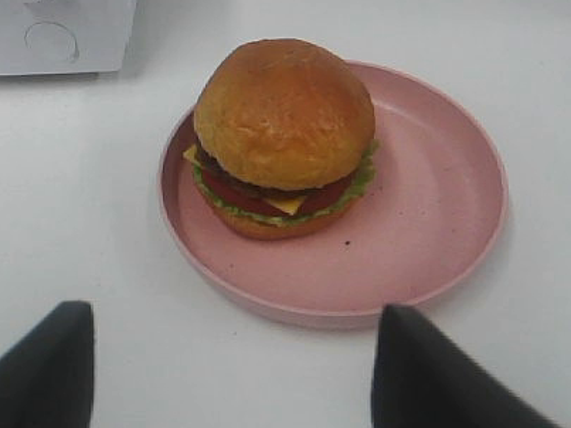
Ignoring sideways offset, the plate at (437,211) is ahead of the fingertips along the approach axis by 11.2 in.
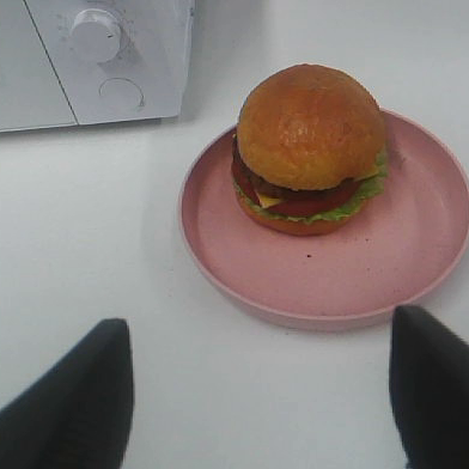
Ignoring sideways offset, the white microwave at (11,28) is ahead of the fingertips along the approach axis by 14.9 in.
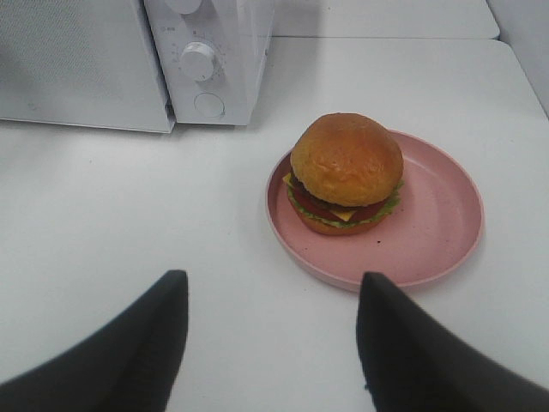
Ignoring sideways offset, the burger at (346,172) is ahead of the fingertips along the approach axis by 9.6 in.
